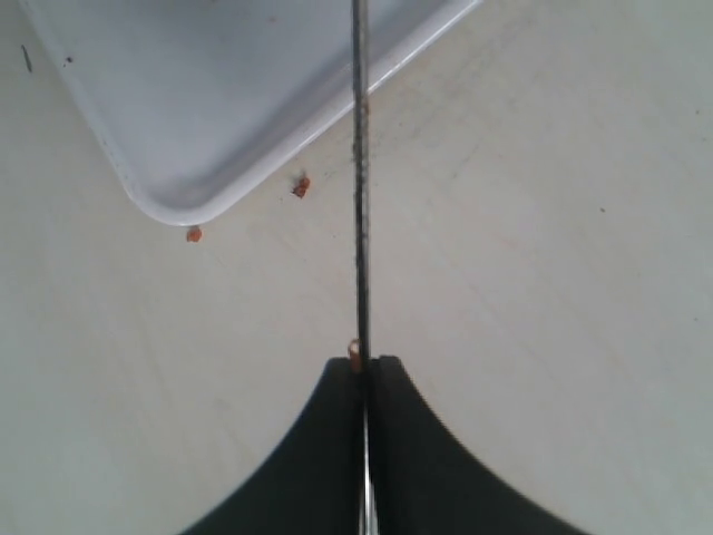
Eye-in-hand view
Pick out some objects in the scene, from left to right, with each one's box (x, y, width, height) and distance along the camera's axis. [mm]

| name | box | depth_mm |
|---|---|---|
| white plastic tray | [20, 0, 458, 225] | 229 |
| reddish-brown crumb | [186, 226, 17, 17] | 230 |
| reddish-brown crumb | [292, 174, 19, 24] | 215 |

